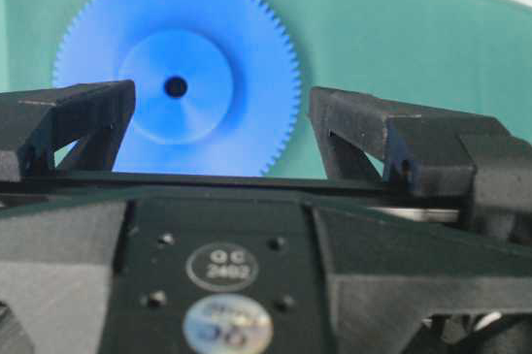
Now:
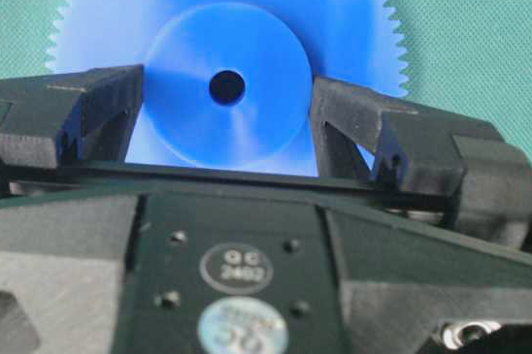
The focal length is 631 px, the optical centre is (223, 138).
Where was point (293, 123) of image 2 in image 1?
[226, 99]
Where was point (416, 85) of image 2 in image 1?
[307, 78]
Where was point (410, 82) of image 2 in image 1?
[303, 76]
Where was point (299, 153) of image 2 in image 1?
[232, 124]
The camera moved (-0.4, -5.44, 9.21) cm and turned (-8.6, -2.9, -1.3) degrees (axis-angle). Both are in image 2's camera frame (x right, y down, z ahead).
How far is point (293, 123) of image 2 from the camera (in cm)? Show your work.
Same point in image 1: (226, 99)
Lens distortion: small
Corrected for the turn = (226, 99) rotated by (8.6, 2.9, 1.3) degrees = (260, 3)
Parallax in y = 3 - 123 = -120 px
Pixels from centre = 3 - 138 = -135 px
Depth = (focal length * move down - pixels from centre * move ahead) / parallax = (631 * (-5.44) - (-135) * 9.21) / (-120) = (-3432.64 - (-1243.35)) / (-120) = -2189.29 / (-120) = 18.2 cm
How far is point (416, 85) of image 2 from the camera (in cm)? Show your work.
Same point in image 1: (307, 78)
Lens distortion: small
Corrected for the turn = (307, 78) rotated by (8.6, 2.9, 1.3) degrees = (345, -18)
Parallax in y = -18 - 85 = -103 px
Pixels from centre = -18 - 138 = -156 px
Depth = (focal length * move down - pixels from centre * move ahead) / parallax = (631 * (-5.44) - (-156) * 9.21) / (-103) = (-3432.64 - (-1436.76)) / (-103) = -1995.88 / (-103) = 19.4 cm
